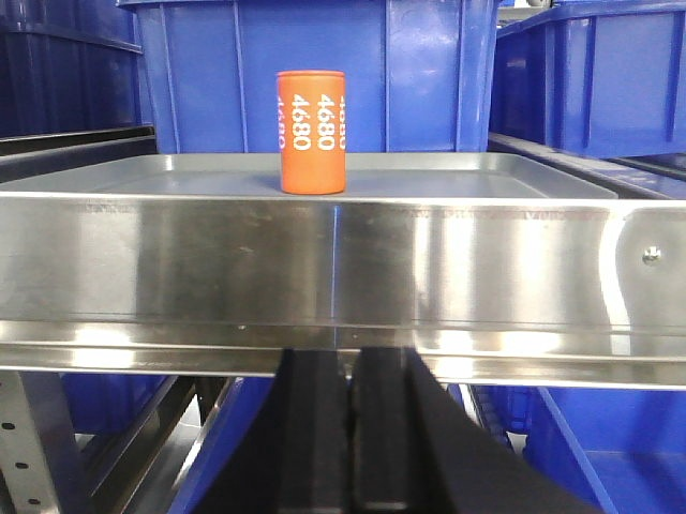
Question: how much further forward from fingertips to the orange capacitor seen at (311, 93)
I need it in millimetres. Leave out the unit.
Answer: 257

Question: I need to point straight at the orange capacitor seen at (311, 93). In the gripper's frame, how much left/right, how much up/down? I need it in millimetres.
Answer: left 18 and up 36

